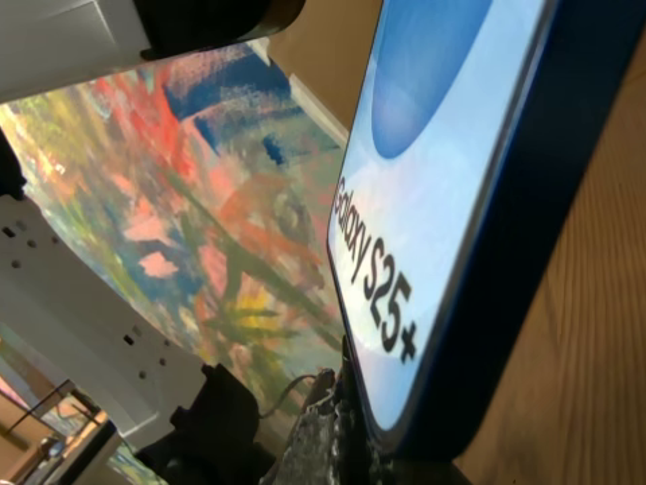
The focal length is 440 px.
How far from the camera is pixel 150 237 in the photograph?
126.1cm

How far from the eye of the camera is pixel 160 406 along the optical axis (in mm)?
329

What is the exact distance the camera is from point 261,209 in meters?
1.02

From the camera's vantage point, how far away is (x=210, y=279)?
4.170 feet

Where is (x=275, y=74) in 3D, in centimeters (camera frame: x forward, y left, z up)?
(79.7, 8.6, 30.5)

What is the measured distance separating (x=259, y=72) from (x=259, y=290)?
23.73 inches

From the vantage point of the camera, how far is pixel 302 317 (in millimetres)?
1200

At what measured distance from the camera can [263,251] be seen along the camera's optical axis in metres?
1.10

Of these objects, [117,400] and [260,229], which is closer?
[117,400]

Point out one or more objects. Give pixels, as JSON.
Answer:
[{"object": "phone", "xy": [459, 175]}]

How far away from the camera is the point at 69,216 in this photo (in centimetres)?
135.8

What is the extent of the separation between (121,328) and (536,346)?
322 mm

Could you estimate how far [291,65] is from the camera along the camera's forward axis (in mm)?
762

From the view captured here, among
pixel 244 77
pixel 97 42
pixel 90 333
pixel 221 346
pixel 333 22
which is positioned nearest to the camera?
pixel 97 42

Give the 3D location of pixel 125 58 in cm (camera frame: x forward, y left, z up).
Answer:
(18.7, 8.3, 7.7)

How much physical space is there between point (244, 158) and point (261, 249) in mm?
255

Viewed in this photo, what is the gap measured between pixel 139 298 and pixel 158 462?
1.26 meters

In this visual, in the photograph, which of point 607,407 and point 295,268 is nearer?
point 607,407
